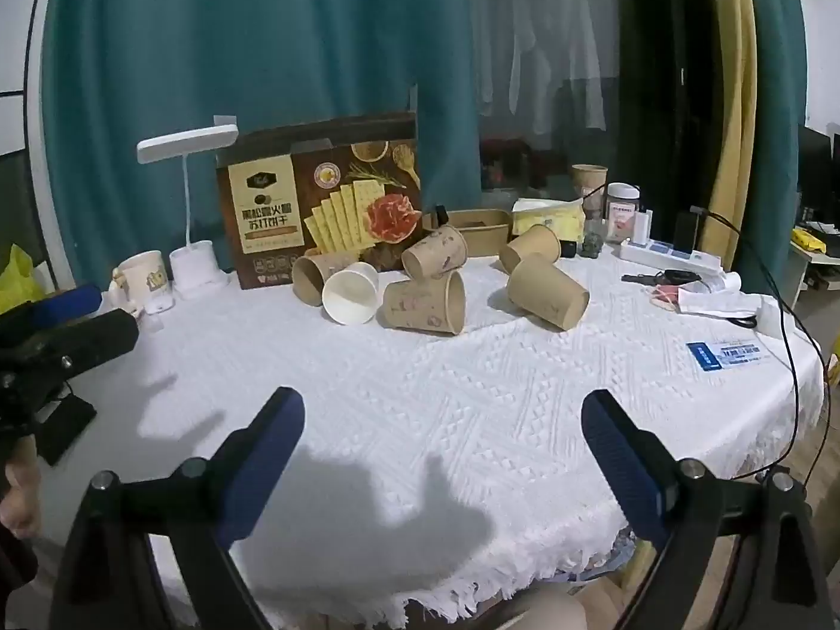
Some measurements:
> Making a two-panel strip of the brown cup at pixel (x=539, y=287) and the white cup at pixel (x=350, y=295) arranged as they are in the photo, which panel goes on the right, the brown cup at pixel (x=539, y=287) or the white cup at pixel (x=350, y=295)?
A) the brown cup B) the white cup
A)
> Turn this picture upside down. Is the white cup at pixel (x=350, y=295) then on the left or right of the brown cup at pixel (x=539, y=287)?
A) left B) right
B)
